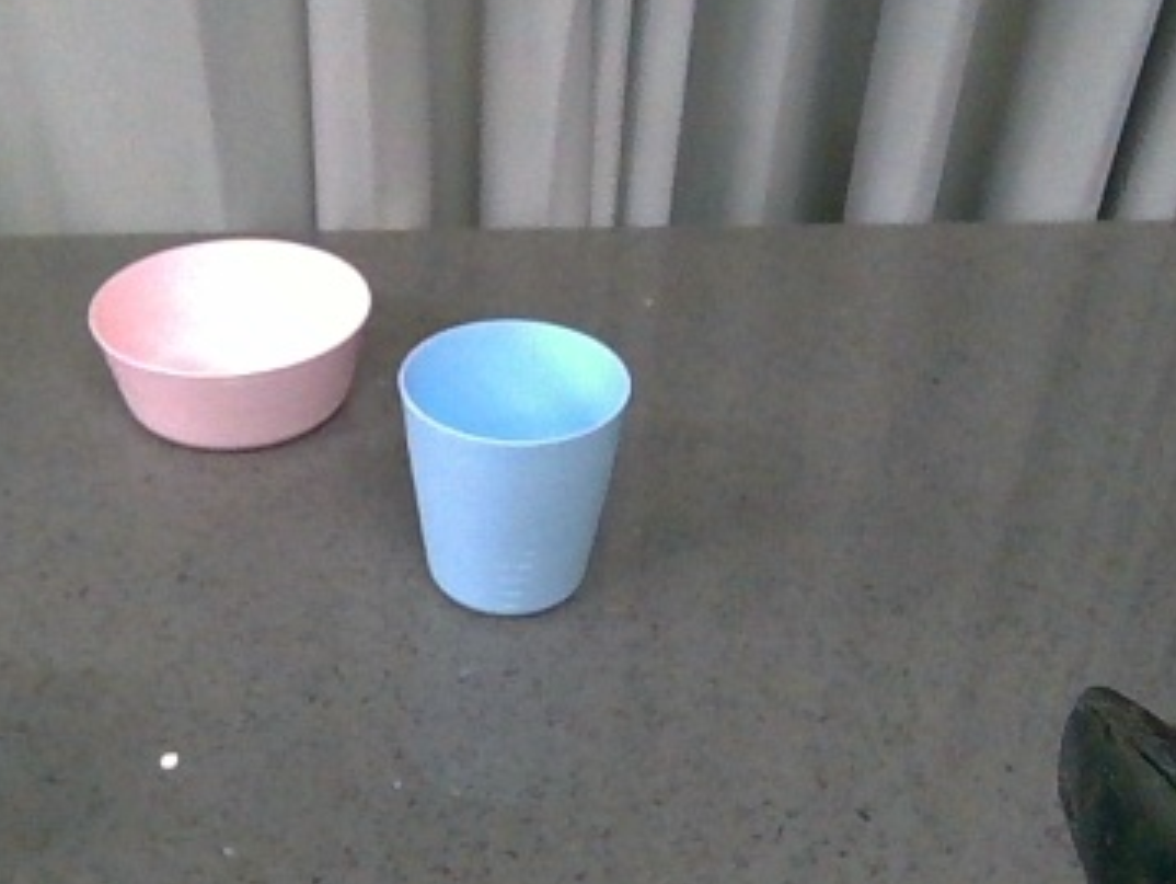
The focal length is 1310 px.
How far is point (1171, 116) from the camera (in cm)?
68.6
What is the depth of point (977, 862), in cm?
36.9
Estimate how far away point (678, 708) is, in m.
0.42
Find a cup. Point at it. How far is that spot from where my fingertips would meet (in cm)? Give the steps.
Where the fingertips would meet: pixel (510, 730), depth: about 10.0 cm
Cup: pixel (514, 405), depth: about 47.3 cm
Ahead = object depth - fingertip depth = 47.3 - 10.0 = 37.3 cm
Right of the fingertips: about 3.0 cm
Down from the fingertips: about -3.4 cm
Total distance = sqrt(ahead^2 + right^2 + down^2) = sqrt(37.3^2 + 3.0^2 + (-3.4)^2) = 37.6 cm
